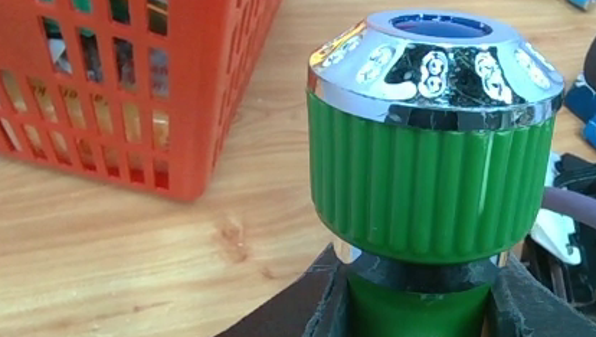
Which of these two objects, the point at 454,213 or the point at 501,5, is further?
the point at 501,5

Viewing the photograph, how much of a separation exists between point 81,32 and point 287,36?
0.247 m

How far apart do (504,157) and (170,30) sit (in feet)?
0.687

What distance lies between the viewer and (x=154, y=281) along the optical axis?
39.1 centimetres

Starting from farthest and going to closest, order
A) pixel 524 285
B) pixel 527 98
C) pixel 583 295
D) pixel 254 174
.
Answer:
pixel 254 174 > pixel 583 295 > pixel 524 285 > pixel 527 98

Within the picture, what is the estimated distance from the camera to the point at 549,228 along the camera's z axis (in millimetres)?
275

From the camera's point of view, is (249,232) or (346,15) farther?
(346,15)

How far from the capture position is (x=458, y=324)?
0.095m

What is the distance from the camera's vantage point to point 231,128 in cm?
45.7

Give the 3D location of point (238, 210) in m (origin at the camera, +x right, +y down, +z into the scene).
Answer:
(-0.037, 0.028, 0.422)

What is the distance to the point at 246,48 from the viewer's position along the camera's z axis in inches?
14.48

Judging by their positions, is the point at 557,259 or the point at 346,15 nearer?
the point at 557,259

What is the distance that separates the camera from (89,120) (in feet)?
1.145

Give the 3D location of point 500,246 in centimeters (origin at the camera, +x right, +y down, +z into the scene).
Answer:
(2.9, 1.1, 8.7)

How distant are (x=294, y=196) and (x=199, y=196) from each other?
0.207 feet

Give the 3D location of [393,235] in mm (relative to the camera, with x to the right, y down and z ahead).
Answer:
(13, 9, 84)

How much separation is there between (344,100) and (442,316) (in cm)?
3.9

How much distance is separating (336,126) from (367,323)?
3.4cm

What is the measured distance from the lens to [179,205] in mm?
421

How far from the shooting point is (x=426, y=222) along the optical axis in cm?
8.2

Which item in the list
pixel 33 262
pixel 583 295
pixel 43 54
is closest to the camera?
pixel 583 295

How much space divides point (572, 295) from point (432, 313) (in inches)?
8.12

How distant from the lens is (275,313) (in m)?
0.096
